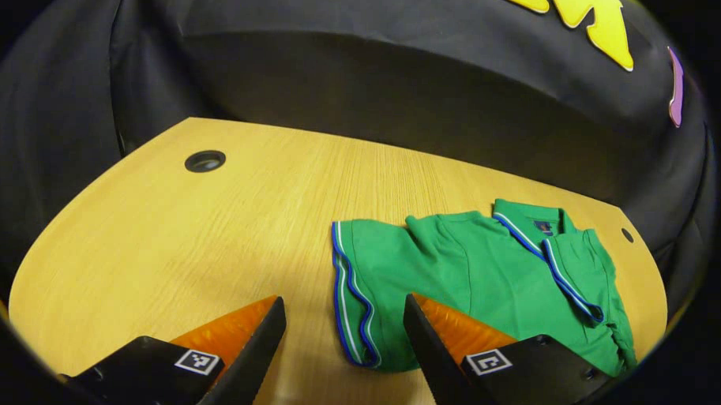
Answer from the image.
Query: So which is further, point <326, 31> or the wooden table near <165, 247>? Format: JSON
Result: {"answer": "point <326, 31>"}
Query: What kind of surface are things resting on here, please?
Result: A light wooden tabletop
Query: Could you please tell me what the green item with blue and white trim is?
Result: A collared shirt
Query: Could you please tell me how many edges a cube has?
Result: Twelve edges
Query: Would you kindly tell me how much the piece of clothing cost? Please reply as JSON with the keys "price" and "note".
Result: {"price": null, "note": "The price can't be told from the photo."}
